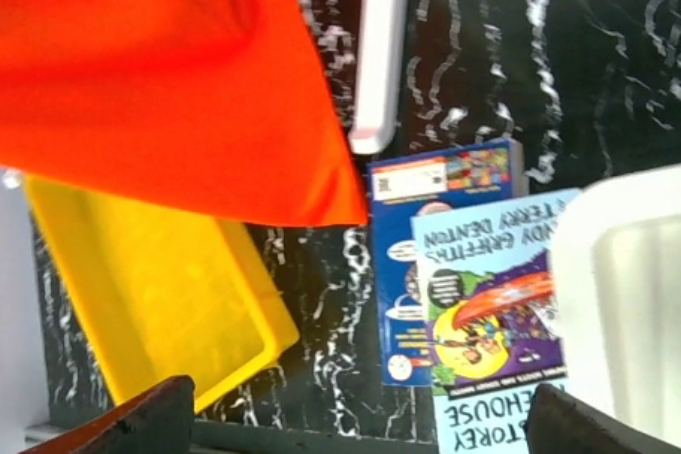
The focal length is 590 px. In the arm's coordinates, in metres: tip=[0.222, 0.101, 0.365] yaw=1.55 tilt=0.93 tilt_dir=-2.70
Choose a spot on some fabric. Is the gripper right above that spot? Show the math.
Fabric: pixel (151, 75)
Going straight down, the gripper lands at: (597, 309)
Error right in the picture ≈ -0.279 m
Error up in the picture ≈ 0.175 m
Picture right, in the arm's axes = (cos(yaw), sin(yaw)) = (cos(1.55), sin(1.55)) = (0.021, 1.000)
Picture up, in the arm's axes = (-sin(yaw), cos(yaw)) = (-1.000, 0.021)
Move = error right * picture right + error up * picture up = -0.279 * (0.021, 1.000) + 0.175 * (-1.000, 0.021) = (-0.181, -0.275) m
Target = tip + move = (0.222, 0.101) + (-0.181, -0.275) = (0.041, -0.174) m
Distance to move = sqrt((-0.181)^2 + (-0.275)^2) = 0.329 m
Lined up (within 0.02 m)? 0.329 >= 0.02, so no
